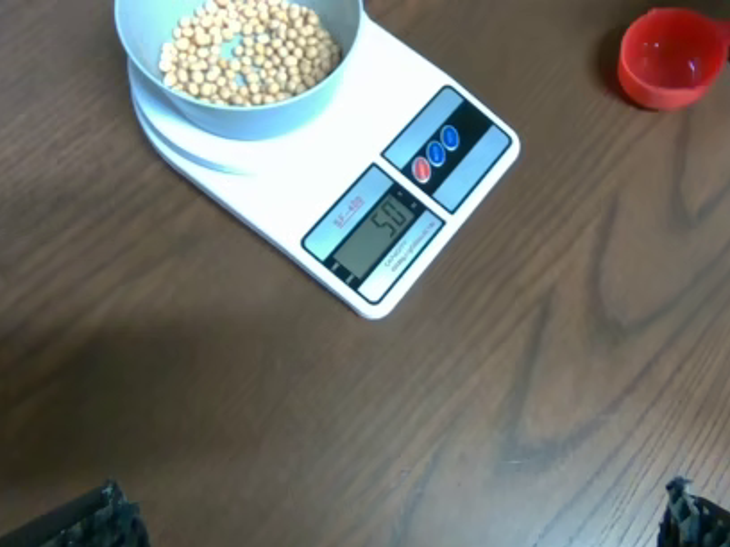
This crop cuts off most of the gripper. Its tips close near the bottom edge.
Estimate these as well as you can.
the scoop near (677, 43) vert. offset from the gripper's centerline, wrist cam ... 0.070 metres up
the white scale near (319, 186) forward distance from tips along the gripper's pointing direction ... 0.260 metres
the scoop near (677, 43) left or right of hand ... right
approach-axis distance from the fingertips to the scoop near (677, 43) ... 0.365 metres
